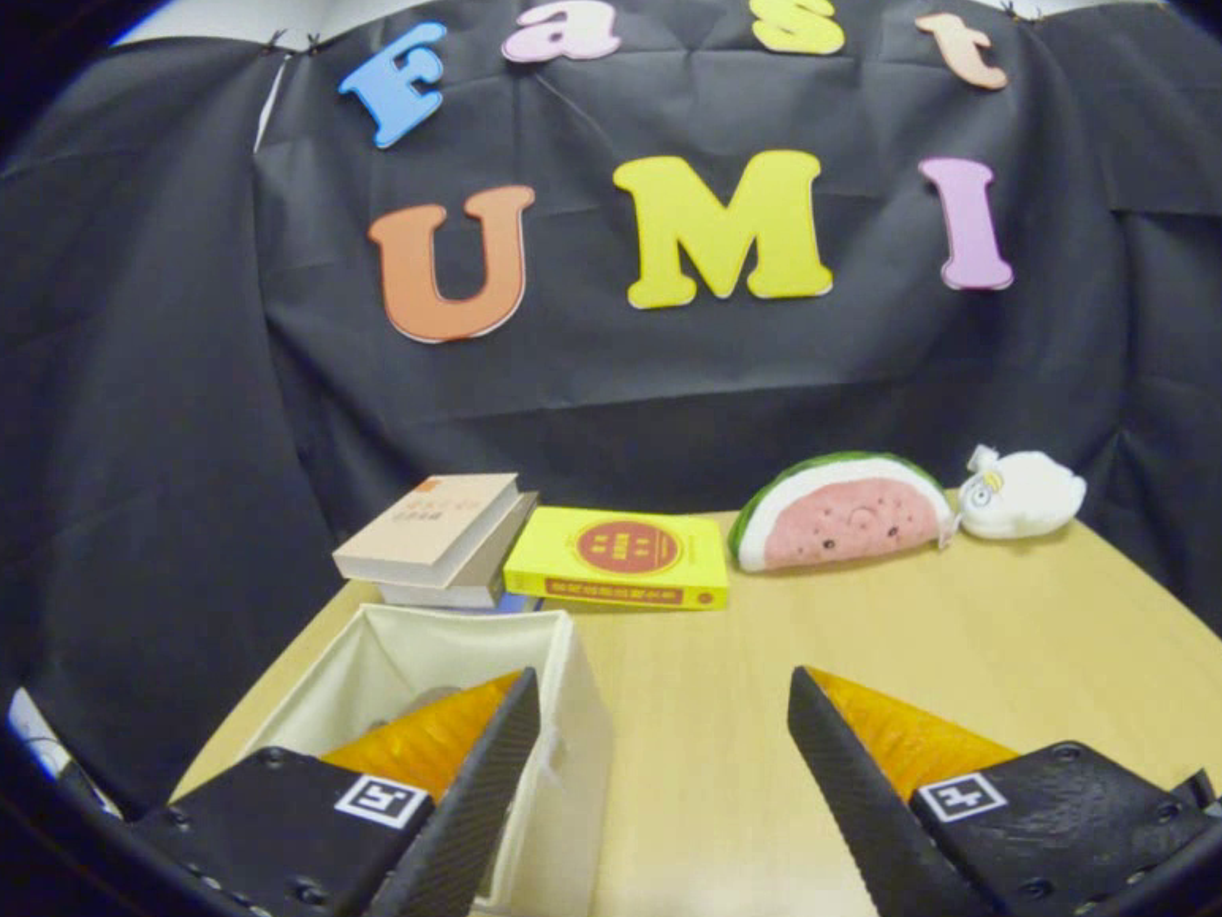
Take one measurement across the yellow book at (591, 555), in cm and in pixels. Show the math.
Physical size ≈ 26.3 cm
Edges: (511, 550), (727, 566)
Size in pixels = √((727 - 511)² + (566 - 550)²) = 217 px
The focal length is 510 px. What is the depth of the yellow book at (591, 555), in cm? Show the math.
Distance = focal length · physical size / size in pixels = 510 · 26.3 / 217 = 61.8 cm
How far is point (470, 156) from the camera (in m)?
0.79
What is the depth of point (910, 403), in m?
0.88
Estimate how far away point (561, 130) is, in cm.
75.7
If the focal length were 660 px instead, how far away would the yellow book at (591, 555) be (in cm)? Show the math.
Distance = focal length · physical size / size in pixels = 660 · 26.3 / 217 = 80.0 cm
